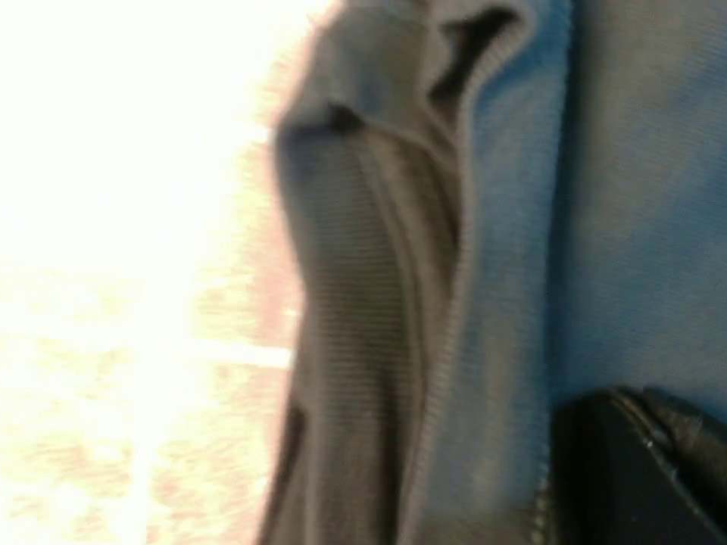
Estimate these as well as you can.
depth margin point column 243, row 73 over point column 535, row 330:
3 cm
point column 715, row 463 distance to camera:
10 cm
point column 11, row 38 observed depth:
12 cm
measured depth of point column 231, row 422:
13 cm
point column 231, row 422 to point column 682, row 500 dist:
8 cm
